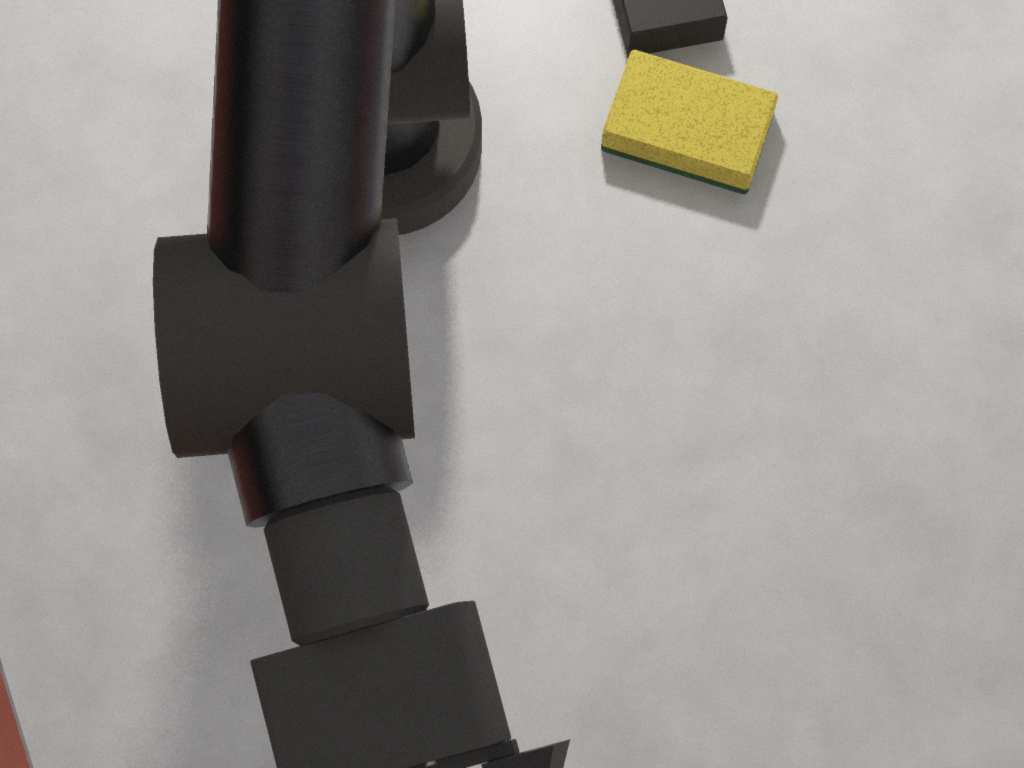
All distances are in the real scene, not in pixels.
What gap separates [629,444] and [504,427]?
0.233ft

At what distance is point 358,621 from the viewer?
2.993ft

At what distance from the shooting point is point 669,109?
4.499 feet

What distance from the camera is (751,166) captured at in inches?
53.51

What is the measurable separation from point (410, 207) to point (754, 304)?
0.206 meters

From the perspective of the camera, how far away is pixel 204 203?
1.373 metres

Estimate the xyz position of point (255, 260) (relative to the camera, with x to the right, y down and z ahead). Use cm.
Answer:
(-10.0, -4.8, 91.3)

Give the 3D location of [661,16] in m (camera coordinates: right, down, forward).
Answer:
(0.088, -0.216, 1.387)

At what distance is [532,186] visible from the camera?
1380 mm

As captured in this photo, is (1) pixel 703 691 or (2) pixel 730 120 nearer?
(1) pixel 703 691

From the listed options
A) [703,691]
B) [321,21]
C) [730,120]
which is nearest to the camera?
[321,21]

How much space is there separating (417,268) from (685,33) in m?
0.214

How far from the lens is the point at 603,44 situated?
4.637 ft

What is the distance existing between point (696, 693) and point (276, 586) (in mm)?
237

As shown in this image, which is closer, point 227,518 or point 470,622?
point 470,622

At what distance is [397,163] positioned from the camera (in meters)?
1.333

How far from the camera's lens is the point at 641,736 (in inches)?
49.90

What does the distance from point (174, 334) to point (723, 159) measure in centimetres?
52.9

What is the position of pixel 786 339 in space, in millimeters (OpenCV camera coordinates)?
(157, -25, 1349)

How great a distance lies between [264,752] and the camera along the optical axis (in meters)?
1.262

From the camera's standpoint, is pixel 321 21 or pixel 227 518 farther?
pixel 227 518

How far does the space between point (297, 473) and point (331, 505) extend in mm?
18

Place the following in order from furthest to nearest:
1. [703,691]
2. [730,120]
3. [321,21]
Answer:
[730,120] > [703,691] > [321,21]
